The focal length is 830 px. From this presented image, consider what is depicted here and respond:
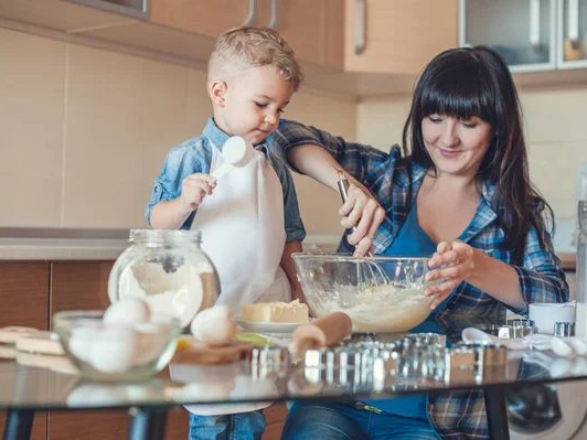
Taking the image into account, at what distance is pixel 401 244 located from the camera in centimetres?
159

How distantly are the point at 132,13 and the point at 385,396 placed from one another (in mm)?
1836

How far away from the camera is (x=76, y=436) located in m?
1.90

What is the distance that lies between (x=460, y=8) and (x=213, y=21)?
1048 mm

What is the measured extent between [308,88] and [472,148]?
5.95 ft

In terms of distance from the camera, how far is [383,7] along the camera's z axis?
316cm

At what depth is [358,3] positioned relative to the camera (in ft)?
10.3

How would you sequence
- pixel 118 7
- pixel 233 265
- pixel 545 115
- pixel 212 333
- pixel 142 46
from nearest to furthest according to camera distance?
pixel 212 333 < pixel 233 265 < pixel 118 7 < pixel 142 46 < pixel 545 115

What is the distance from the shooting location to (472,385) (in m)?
0.69

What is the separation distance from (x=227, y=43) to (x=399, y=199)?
489 millimetres

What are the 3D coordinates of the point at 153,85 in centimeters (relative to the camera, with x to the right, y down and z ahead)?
(-47, -45, 277)

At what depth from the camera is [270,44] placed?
4.54 ft

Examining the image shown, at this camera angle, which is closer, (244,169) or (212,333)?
(212,333)

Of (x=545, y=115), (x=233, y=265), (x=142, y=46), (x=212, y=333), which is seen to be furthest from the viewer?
(x=545, y=115)

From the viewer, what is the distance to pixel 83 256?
1.90 metres

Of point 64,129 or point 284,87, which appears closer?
point 284,87

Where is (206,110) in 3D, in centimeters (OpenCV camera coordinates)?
(-31, -39, 296)

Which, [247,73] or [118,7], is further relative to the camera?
[118,7]

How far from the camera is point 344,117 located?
3.60 meters

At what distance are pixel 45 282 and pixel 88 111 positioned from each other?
0.84 meters

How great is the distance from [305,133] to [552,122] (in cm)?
191

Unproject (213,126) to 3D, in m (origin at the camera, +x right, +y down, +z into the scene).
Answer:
(-0.13, -0.16, 1.40)

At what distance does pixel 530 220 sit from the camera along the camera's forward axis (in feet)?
5.23
